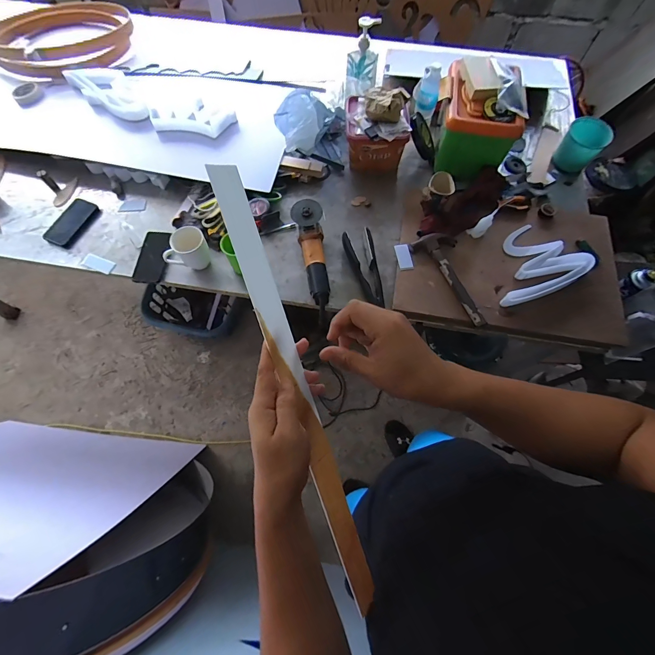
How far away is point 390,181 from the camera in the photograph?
1080mm

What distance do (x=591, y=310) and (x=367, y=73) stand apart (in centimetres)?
91.8

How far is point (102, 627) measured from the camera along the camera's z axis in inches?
27.66

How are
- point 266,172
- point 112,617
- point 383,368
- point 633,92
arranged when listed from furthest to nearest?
1. point 633,92
2. point 266,172
3. point 112,617
4. point 383,368

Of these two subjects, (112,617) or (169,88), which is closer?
(112,617)

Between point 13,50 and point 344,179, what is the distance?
1.285 m

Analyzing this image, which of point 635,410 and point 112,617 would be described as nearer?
point 635,410

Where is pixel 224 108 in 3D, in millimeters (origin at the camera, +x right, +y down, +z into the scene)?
(-332, -705, 1086)

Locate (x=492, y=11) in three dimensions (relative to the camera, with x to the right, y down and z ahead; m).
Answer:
(0.790, -1.518, 1.616)

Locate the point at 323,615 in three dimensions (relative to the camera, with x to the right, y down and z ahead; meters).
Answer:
(-0.004, 0.293, 0.342)

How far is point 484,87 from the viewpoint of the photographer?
0.899m

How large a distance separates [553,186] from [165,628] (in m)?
1.624

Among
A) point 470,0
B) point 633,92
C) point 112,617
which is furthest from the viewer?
point 470,0

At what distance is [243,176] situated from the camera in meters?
1.031

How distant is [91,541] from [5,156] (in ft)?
3.983

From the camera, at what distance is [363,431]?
4.868 feet

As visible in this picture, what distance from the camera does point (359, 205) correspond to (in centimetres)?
103.4

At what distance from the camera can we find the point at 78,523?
884mm

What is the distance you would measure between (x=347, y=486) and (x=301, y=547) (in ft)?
3.733

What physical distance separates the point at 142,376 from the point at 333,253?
114.2 cm

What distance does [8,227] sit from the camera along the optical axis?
3.235 ft

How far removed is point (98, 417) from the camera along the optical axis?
4.922 ft

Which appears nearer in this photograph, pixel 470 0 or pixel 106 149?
pixel 106 149
